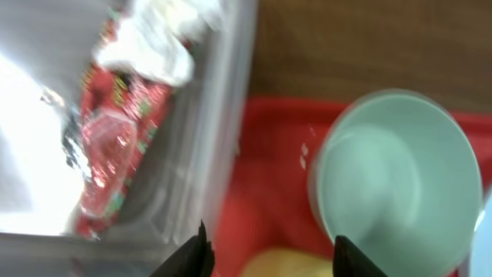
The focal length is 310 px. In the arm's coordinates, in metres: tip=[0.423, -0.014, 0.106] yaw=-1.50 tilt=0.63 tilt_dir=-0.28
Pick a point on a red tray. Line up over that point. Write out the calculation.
Red tray: at (266, 221)
Spot straight below the gripper: (228, 214)
Gap right in the image ≈ 0.027 m
Gap up in the image ≈ -0.005 m
Image right, in the arm's axes = (cos(yaw), sin(yaw)) = (cos(-1.50), sin(-1.50)) = (0.071, -0.997)
Image up, in the arm's axes = (-sin(yaw), cos(yaw)) = (0.997, 0.071)
Move = gap right × image right + gap up × image up = 0.027 × (0.071, -0.997) + (-0.005) × (0.997, 0.071) = (-0.003, -0.027) m
Target = tip + move = (0.423, -0.014) + (-0.003, -0.027) = (0.420, -0.041) m
Distance to move = √((-0.003)² + (-0.027)²) = 0.027 m
Lined up before moving (within 0.02 m)? 0.027 ≥ 0.02, so no
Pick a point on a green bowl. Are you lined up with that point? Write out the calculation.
Green bowl: at (395, 185)
Spot straight below the gripper: (228, 214)
Gap right in the image ≈ 0.132 m
Gap up in the image ≈ 0.021 m
Image right, in the arm's axes = (cos(yaw), sin(yaw)) = (cos(-1.50), sin(-1.50)) = (0.071, -0.997)
Image up, in the arm's axes = (-sin(yaw), cos(yaw)) = (0.997, 0.071)
Move = gap right × image right + gap up × image up = 0.132 × (0.071, -0.997) + 0.021 × (0.997, 0.071) = (0.030, -0.130) m
Target = tip + move = (0.423, -0.014) + (0.030, -0.130) = (0.453, -0.144) m
Distance to move = √(0.030² + (-0.130)²) = 0.133 m
Lined up (within 0.02 m)? 0.133 ≥ 0.02, so no
